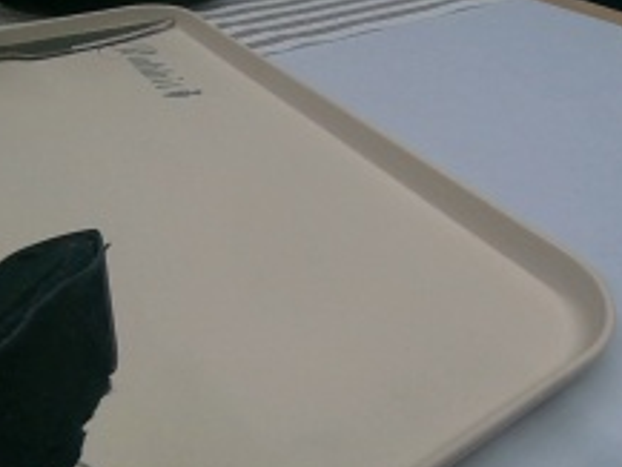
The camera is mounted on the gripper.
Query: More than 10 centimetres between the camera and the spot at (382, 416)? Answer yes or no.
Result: Yes.
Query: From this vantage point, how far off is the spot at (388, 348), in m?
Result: The depth is 0.194 metres.
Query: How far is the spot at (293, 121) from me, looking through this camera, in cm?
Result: It's about 31.1 centimetres away.
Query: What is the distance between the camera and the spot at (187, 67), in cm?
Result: It's roughly 36.8 centimetres from the lens.
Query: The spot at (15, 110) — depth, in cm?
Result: Roughly 32.7 centimetres.
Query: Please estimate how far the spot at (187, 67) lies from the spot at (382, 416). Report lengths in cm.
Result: Estimated: 26.1 centimetres.
